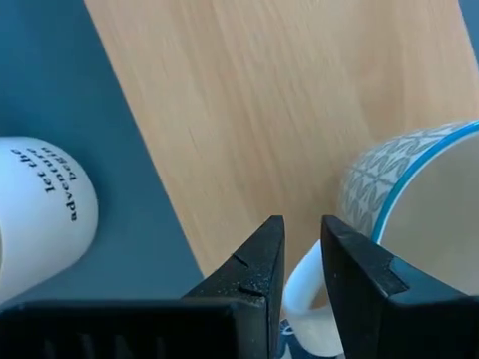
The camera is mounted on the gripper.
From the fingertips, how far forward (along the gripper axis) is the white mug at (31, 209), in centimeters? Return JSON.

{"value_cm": 5.8}

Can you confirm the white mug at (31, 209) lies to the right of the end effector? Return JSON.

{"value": false}

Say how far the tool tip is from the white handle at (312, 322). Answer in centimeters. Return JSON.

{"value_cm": 3.8}

